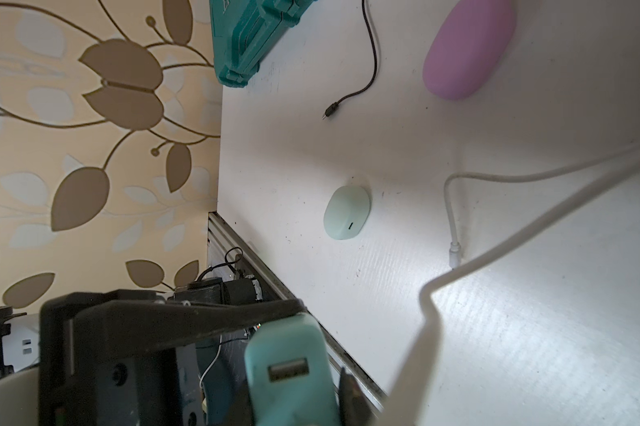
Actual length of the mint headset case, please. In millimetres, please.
The actual length of the mint headset case is close to 62 mm.
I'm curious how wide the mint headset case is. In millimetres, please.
From the image, the width of the mint headset case is estimated at 43 mm.
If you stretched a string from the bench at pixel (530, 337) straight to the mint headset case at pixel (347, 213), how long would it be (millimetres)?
distance from the bench to the mint headset case is roughly 167 mm
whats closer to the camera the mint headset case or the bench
Checking the mint headset case against the bench, the one with less depth is the bench.
